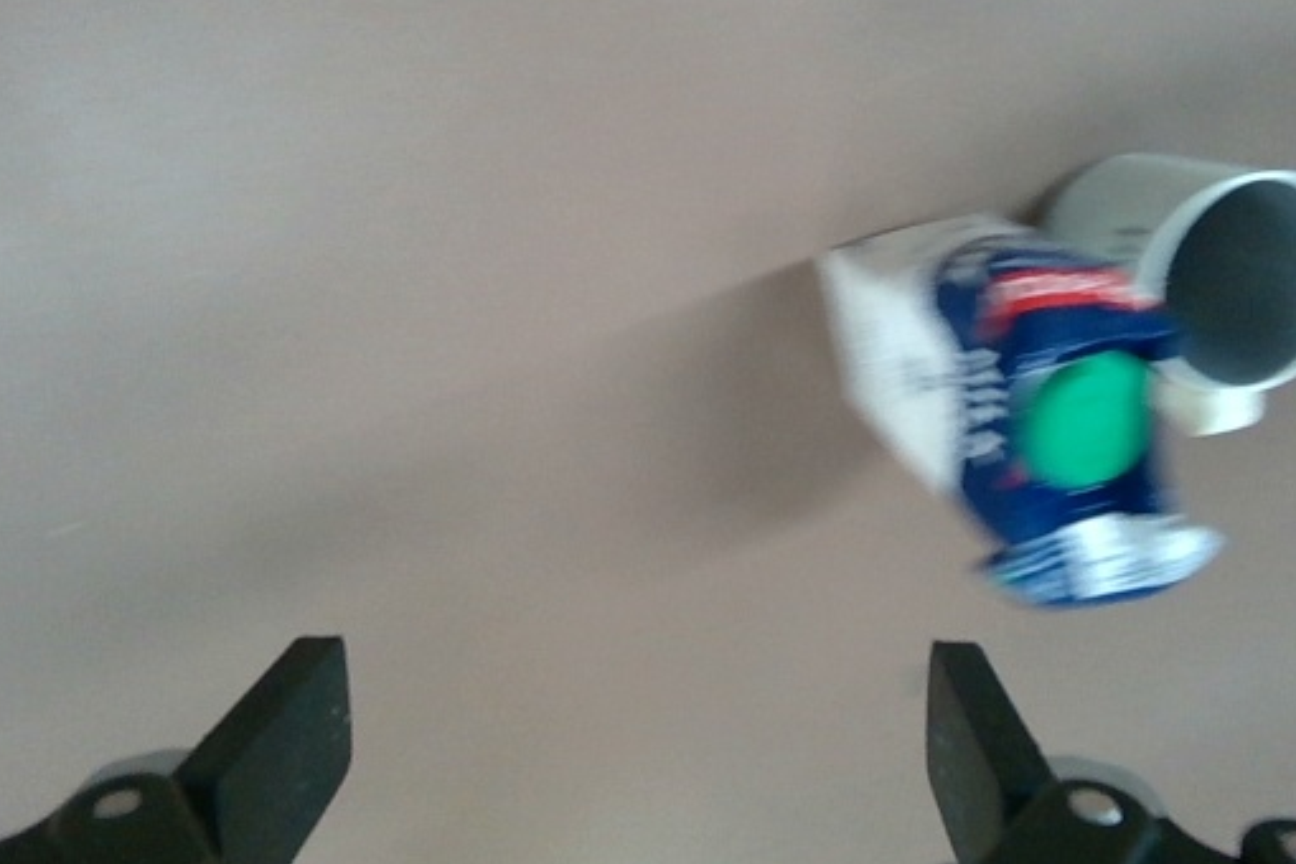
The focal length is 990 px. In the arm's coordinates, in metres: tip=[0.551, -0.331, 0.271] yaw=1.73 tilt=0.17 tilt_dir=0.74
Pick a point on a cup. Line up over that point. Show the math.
Cup: pixel (1254, 255)
Spot straight below the gripper: (616, 327)
Offset right in the image: about 0.262 m
Offset up in the image: about 0.032 m
Image right, in the arm's axes = (cos(yaw), sin(yaw)) = (cos(1.73), sin(1.73)) = (-0.159, 0.987)
Image up, in the arm's axes = (-sin(yaw), cos(yaw)) = (-0.987, -0.159)
Move = offset right * image right + offset up * image up = 0.262 * (-0.159, 0.987) + 0.032 * (-0.987, -0.159) = (-0.073, 0.254) m
Target = tip + move = (0.551, -0.331) + (-0.073, 0.254) = (0.478, -0.077) m
Distance to move = sqrt((-0.073)^2 + 0.254^2) = 0.264 m
Lined up before moving (within 0.02 m)? 0.264 >= 0.02, so no
